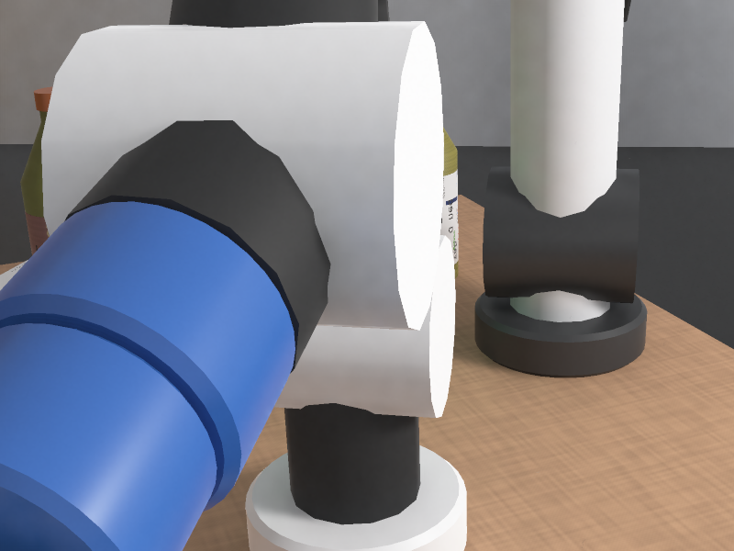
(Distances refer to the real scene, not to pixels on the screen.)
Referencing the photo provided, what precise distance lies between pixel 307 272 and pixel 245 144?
39mm

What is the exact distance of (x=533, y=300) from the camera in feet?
2.583

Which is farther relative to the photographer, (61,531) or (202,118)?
(202,118)

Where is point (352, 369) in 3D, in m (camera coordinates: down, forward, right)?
(0.046, 0.502, -0.007)

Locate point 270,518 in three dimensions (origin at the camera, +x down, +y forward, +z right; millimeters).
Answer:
(130, 556, -52)

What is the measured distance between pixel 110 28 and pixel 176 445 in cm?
16.3

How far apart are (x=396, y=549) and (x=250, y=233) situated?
1.028 feet

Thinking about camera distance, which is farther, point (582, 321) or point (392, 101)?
point (582, 321)

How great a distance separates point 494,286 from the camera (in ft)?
2.571

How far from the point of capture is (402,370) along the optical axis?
0.496 meters

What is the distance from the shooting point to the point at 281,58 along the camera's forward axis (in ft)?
0.958

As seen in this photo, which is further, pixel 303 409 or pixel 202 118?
pixel 303 409

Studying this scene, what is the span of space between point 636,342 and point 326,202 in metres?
0.553

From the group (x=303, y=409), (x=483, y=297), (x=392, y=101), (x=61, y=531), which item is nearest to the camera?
(x=61, y=531)

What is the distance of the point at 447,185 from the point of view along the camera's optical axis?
0.933m

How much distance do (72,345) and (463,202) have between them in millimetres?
1005

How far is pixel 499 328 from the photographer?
0.784 m

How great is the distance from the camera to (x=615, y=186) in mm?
756

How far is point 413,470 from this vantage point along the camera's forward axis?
0.558m

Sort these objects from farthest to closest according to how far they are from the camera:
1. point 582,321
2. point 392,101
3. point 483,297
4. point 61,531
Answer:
point 483,297 → point 582,321 → point 392,101 → point 61,531

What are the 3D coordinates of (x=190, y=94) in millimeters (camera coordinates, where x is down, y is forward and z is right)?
(-51, 290, -49)

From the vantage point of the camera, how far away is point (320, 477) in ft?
1.780

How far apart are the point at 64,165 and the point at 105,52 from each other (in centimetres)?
3.8
